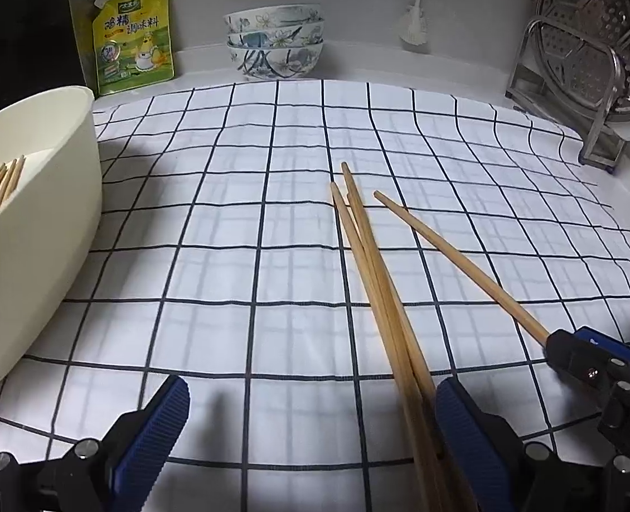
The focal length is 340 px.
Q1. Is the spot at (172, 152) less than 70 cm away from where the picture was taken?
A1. Yes.

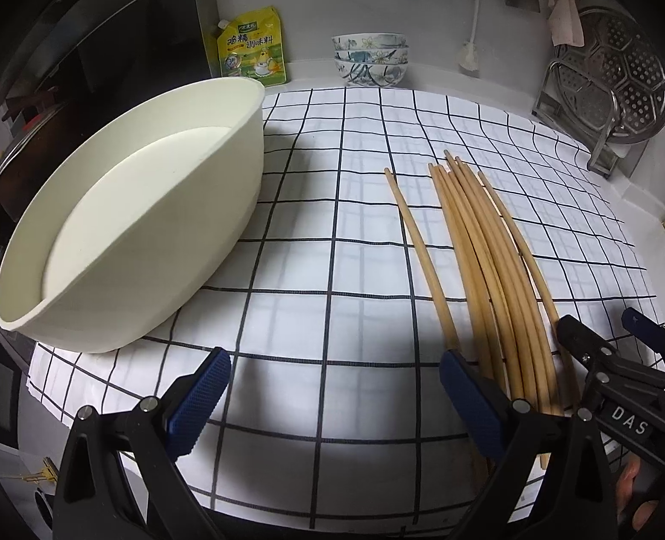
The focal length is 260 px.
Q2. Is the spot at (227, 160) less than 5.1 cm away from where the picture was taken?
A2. No.

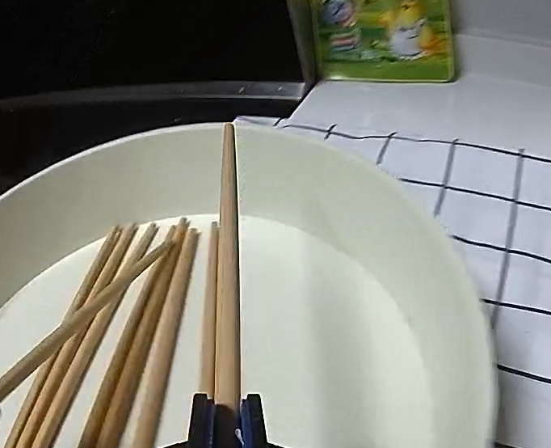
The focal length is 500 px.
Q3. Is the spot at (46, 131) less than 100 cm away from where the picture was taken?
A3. Yes.

